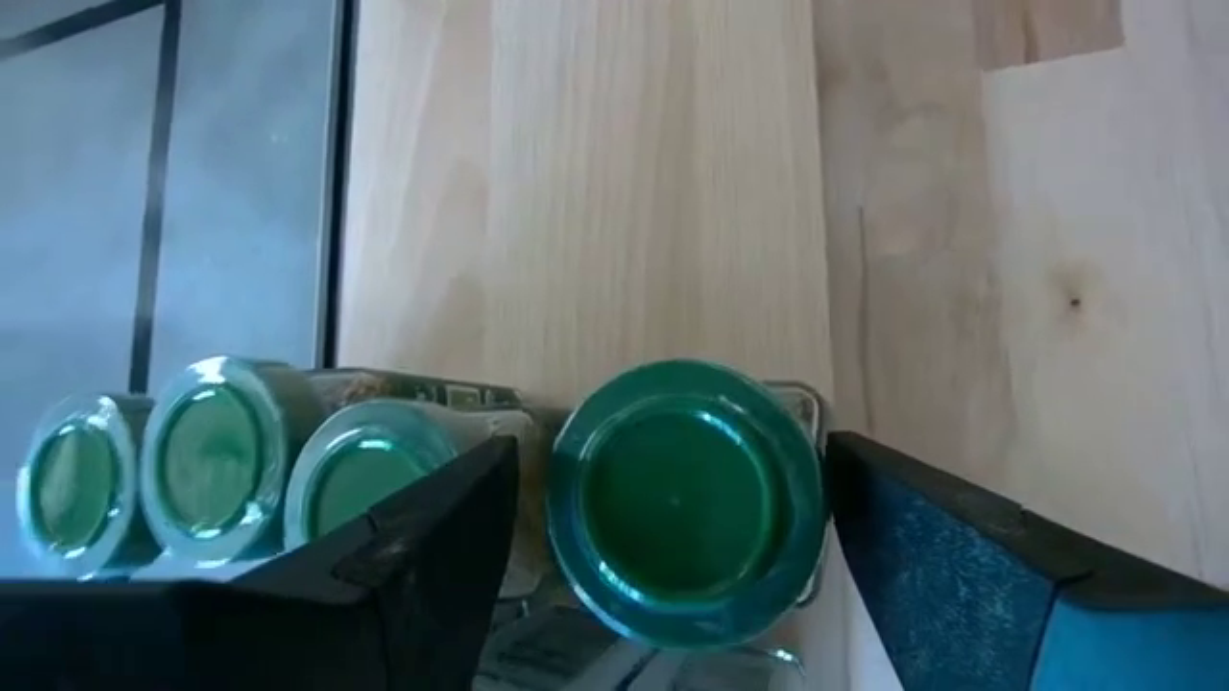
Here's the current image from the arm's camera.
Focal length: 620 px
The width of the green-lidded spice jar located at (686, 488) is 4.4 cm.
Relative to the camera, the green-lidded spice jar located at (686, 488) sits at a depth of 9.5 cm.
